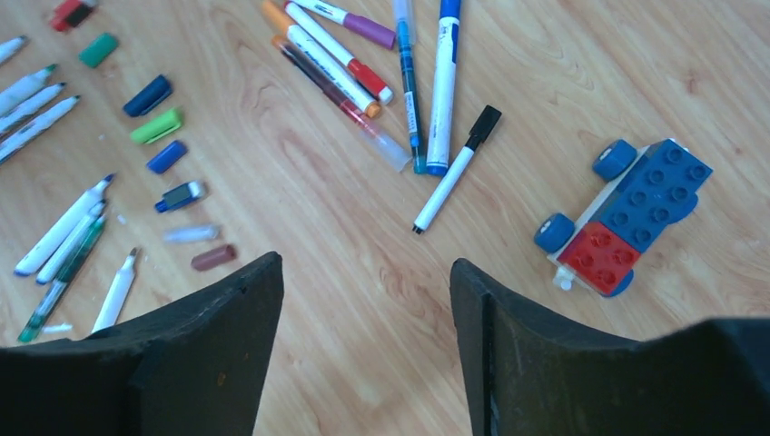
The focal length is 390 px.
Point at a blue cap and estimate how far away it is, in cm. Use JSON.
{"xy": [162, 163], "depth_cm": 30.3}
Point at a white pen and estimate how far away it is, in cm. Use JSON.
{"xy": [20, 141], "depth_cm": 31.8}
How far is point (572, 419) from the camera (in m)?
0.06
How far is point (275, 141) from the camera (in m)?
0.30
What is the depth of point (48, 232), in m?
0.31
